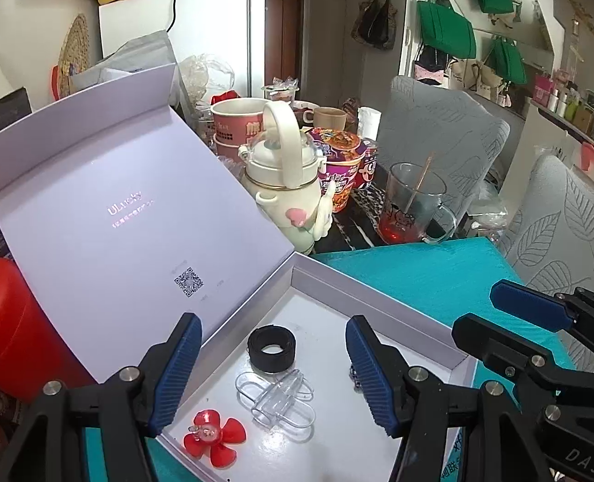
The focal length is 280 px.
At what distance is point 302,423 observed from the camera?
8.26 inches

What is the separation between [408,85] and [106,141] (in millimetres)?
854

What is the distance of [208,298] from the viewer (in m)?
0.219

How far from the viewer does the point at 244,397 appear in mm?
223

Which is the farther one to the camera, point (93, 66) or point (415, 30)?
point (415, 30)

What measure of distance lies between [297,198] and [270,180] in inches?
1.34

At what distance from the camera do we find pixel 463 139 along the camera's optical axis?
60.6cm

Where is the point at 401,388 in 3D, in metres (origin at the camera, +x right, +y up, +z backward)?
(0.033, -0.044, -0.072)

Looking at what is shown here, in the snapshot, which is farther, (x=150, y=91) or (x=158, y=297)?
(x=150, y=91)

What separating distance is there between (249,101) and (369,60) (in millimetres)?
2162

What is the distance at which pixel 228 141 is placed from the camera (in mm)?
326

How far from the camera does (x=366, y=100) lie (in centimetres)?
214.4

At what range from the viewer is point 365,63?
6.627 feet

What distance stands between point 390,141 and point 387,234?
543mm

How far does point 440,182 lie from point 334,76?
294.0cm

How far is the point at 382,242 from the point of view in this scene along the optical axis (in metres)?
0.414

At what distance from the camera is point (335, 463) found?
182 millimetres

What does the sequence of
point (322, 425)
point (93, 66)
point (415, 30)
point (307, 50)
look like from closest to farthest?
point (322, 425) < point (93, 66) < point (415, 30) < point (307, 50)

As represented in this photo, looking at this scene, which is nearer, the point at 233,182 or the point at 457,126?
the point at 233,182

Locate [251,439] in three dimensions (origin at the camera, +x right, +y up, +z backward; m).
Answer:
(-0.035, -0.170, -0.194)

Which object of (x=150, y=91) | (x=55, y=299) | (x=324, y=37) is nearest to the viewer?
(x=55, y=299)

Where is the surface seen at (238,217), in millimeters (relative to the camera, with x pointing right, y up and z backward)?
(-56, 22, -264)

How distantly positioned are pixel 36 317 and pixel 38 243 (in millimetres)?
59
